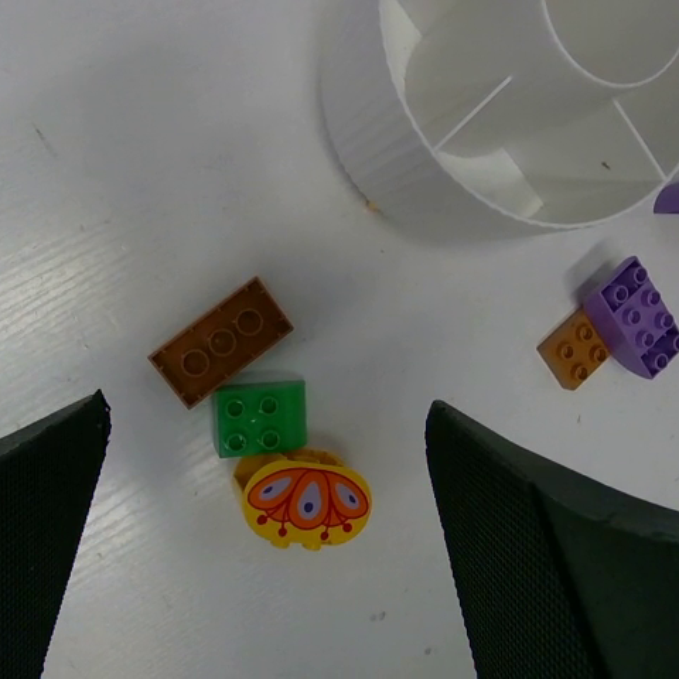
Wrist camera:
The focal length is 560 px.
estimated width of the green brick at [260, 418]: 4.4cm
distance from camera to the green brick at [260, 418]: 26.1cm
